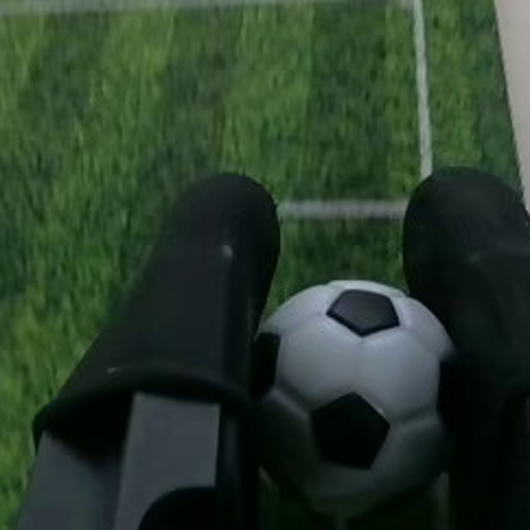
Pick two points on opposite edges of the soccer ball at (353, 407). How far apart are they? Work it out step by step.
Physical size ≈ 2.1 cm
Endpoints: (353, 281), (353, 513)
Size in the image = 513 - 281 = 232 px
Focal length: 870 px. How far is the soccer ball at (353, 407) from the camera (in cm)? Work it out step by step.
Depth = focal length × physical size / size in the image = 870 × 2.1 / 232 = 7.9 cm
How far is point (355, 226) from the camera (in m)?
0.125
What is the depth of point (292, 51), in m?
0.154
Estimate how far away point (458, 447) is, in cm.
7.6
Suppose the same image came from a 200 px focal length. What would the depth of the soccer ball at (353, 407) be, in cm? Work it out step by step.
Depth = focal length × physical size / size in the image = 200 × 2.1 / 232 = 1.8 cm
